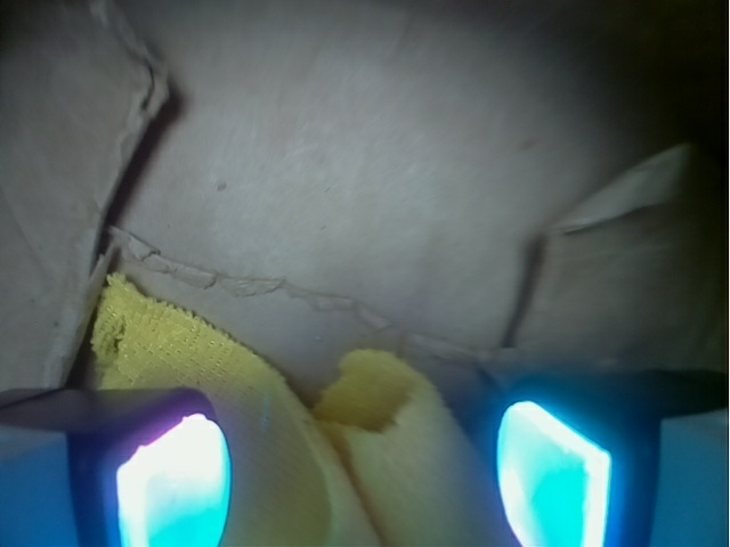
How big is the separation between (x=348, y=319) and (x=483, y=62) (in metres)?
0.073

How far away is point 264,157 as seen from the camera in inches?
3.83

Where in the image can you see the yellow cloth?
(389, 445)

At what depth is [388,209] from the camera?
96mm

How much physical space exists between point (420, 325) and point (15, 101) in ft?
0.412

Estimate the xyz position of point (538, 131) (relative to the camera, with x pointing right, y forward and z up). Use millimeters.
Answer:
(48, 92, 37)

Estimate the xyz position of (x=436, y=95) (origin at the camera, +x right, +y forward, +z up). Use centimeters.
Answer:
(2.3, 9.4, 4.7)

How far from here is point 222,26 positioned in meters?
0.093

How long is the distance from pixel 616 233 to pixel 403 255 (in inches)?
2.15

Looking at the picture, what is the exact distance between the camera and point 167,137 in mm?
97

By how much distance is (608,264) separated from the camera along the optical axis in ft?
0.299

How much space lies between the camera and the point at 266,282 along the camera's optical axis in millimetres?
97

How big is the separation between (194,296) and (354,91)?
0.222ft

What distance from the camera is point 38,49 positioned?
0.093 m

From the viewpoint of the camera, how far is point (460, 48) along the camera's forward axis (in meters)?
0.092
